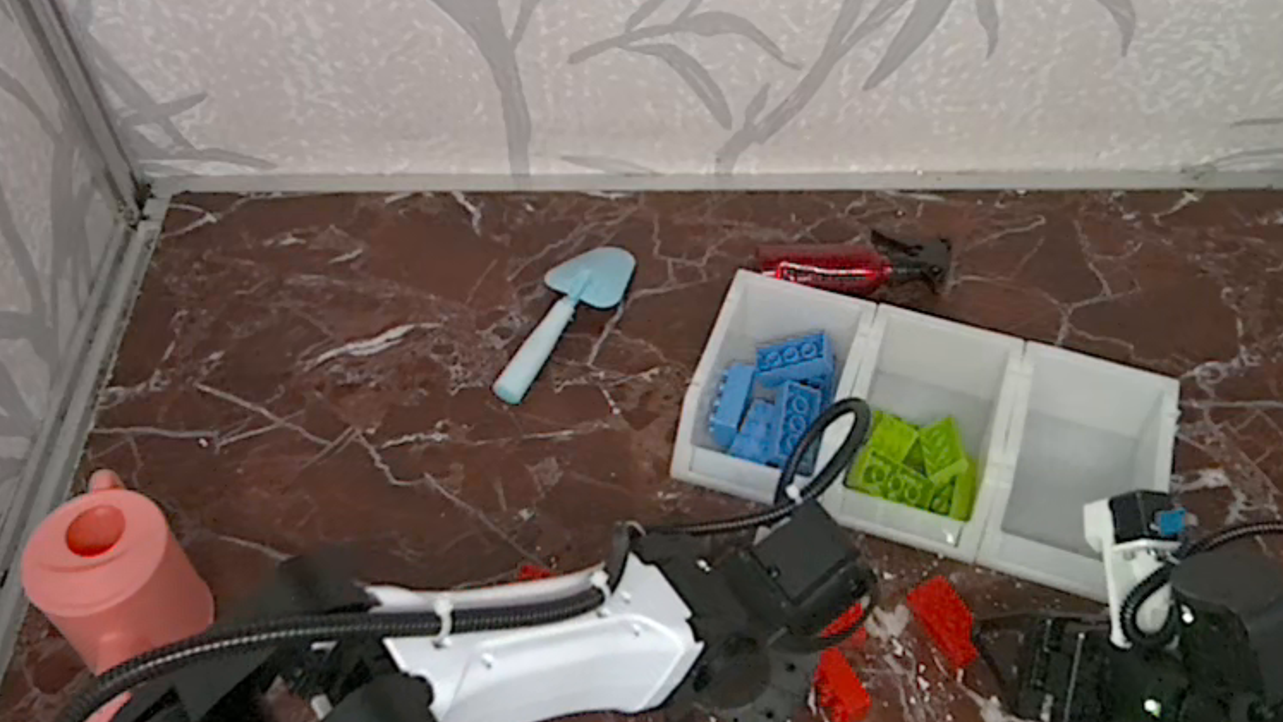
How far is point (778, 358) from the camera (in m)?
1.05
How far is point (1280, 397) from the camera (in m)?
1.08
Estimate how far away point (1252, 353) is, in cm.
110.6
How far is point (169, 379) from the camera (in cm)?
108.8
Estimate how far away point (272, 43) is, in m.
1.15
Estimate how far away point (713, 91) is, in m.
1.20
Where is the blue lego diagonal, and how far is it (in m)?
(729, 397), 1.042 m
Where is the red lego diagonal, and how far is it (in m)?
(942, 609), 0.928 m
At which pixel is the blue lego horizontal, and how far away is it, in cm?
(811, 356), 104.3 cm
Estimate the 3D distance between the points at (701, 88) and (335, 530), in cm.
51.6
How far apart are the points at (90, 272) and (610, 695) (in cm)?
84.5
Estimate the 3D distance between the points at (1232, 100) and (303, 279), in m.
0.89
